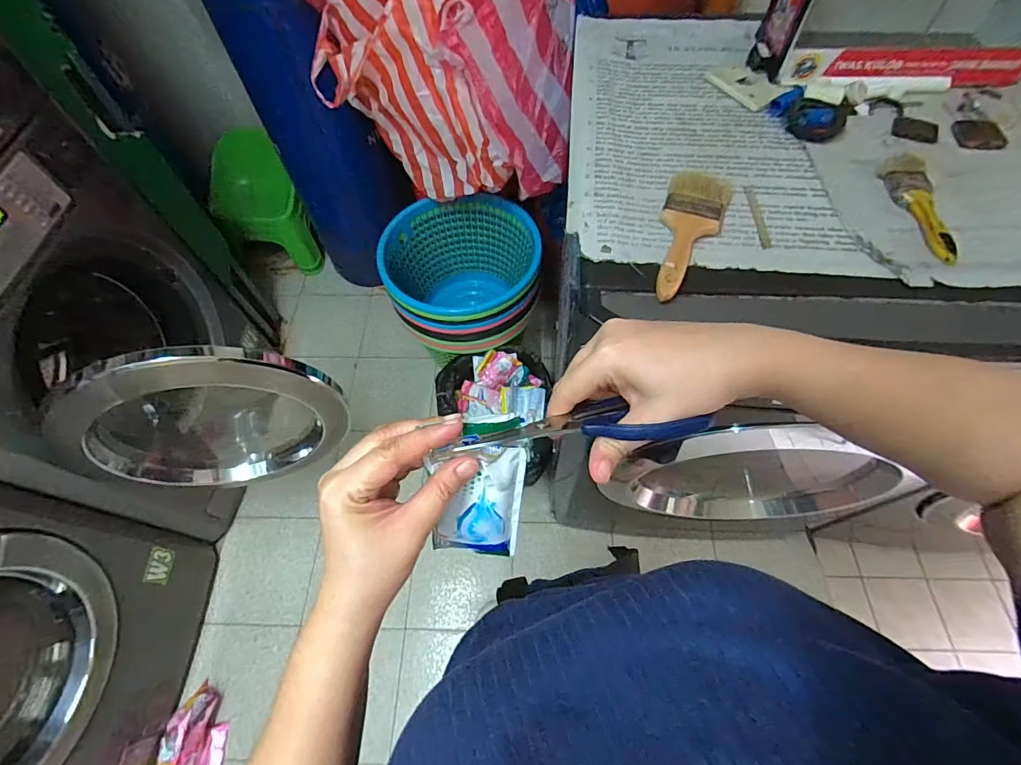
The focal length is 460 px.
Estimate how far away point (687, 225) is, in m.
0.560
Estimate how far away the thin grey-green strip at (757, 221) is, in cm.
60.1
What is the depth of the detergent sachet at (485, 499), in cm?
32.7
